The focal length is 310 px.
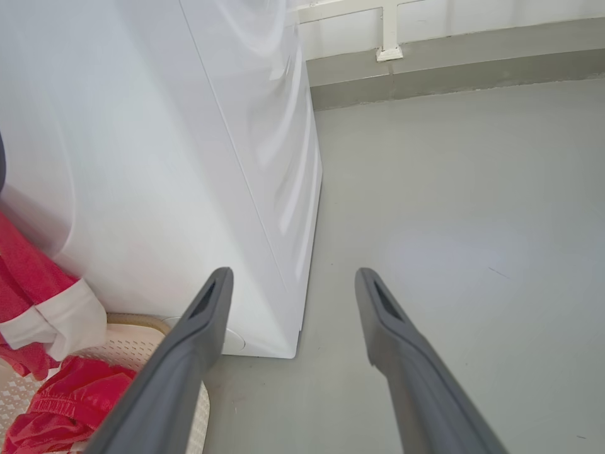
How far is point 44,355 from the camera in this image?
29.3 centimetres

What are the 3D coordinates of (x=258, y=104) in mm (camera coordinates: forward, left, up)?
(308, 44, 118)

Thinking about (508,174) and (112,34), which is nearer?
(112,34)

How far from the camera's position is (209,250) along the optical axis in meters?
0.26

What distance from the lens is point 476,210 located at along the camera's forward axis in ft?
1.97

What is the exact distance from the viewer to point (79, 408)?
316 millimetres

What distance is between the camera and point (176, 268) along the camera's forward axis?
11.22 inches

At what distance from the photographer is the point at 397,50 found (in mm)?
1024

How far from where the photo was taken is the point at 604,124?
0.72 metres

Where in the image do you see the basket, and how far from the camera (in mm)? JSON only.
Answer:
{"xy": [146, 340], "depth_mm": 369}

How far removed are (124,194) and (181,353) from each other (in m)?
0.20

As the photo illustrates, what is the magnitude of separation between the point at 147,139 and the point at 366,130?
790mm

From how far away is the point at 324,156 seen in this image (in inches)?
33.10

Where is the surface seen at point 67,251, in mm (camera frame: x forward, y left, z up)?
(286, 231, -24)

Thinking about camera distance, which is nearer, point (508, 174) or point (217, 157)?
point (217, 157)

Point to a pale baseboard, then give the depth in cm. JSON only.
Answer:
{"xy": [449, 64], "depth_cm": 92.0}

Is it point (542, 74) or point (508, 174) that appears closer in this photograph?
point (508, 174)

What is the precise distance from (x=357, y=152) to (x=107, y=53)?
0.71 meters

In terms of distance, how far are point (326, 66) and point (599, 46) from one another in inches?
28.98
